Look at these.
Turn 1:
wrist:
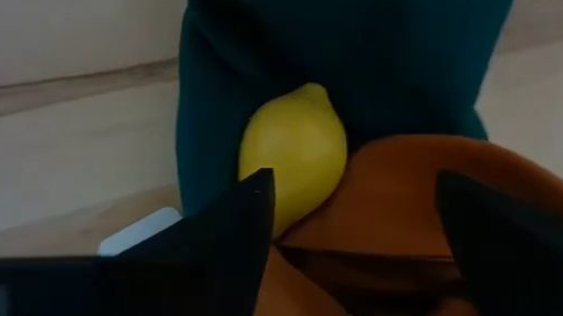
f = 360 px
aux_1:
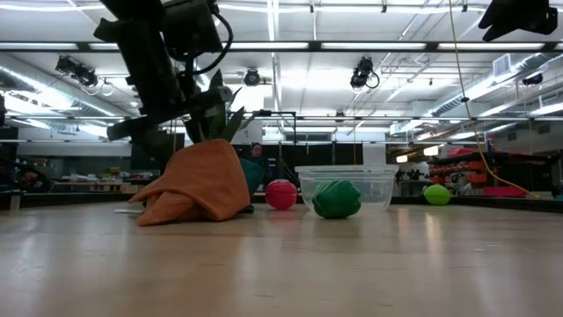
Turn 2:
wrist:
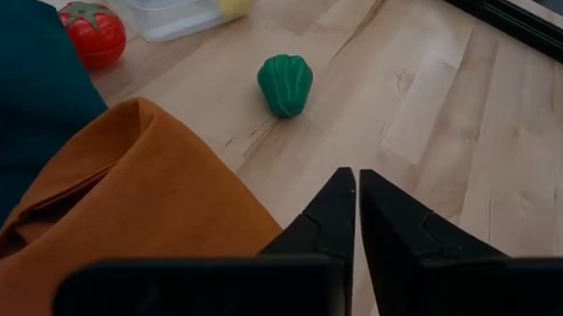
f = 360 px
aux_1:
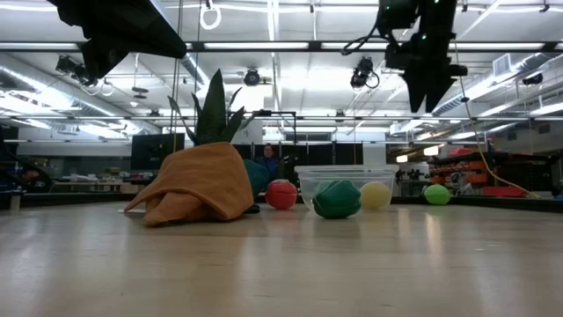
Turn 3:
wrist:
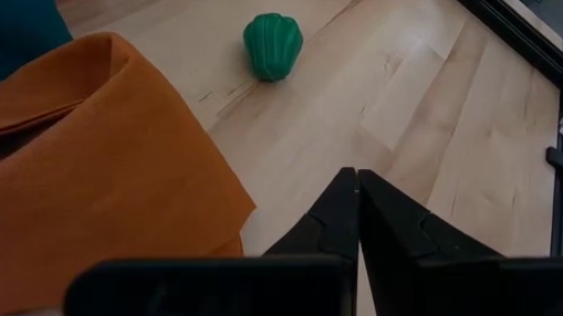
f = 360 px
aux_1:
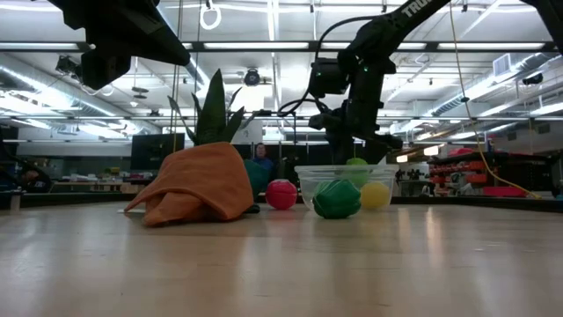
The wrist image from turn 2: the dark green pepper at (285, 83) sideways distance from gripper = Left 5 cm
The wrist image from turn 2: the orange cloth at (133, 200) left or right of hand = Left
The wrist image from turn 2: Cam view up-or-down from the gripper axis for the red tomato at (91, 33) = Up
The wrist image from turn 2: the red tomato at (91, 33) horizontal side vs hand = Left
